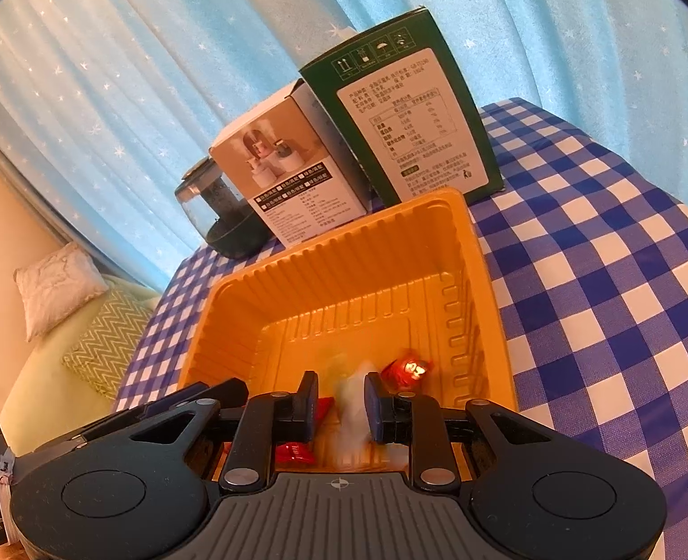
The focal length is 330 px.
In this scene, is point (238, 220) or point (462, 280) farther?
point (238, 220)

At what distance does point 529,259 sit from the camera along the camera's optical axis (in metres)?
0.247

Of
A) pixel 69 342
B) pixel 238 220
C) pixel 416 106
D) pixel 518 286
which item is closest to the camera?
pixel 518 286

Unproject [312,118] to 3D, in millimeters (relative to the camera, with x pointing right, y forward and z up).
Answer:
(-35, 360, 189)

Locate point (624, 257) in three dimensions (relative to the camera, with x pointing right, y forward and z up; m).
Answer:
(0.220, 0.194, 0.021)

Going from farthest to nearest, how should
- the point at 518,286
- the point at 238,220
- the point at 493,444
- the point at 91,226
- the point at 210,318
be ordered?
the point at 91,226, the point at 238,220, the point at 210,318, the point at 518,286, the point at 493,444

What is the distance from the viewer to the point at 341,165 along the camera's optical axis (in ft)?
1.306

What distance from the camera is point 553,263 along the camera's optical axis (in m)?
0.231

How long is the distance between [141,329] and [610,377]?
132.9 cm

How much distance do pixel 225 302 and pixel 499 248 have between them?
0.278 m

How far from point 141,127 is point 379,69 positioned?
767 mm

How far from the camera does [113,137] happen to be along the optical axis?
28.77 inches

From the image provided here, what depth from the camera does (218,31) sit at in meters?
0.520

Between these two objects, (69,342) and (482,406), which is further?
(69,342)

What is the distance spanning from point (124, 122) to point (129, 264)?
72.2 centimetres

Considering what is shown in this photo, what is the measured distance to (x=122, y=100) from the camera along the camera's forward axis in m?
0.640

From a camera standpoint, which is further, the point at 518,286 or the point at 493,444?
the point at 518,286

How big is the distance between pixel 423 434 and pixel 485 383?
0.101 meters

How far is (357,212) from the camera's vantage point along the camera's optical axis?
1.412 ft

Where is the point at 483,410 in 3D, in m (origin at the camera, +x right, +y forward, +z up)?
(0.038, 0.081, -0.035)

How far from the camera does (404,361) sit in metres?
0.229

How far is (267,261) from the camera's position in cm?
32.1

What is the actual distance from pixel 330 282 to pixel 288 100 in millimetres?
211
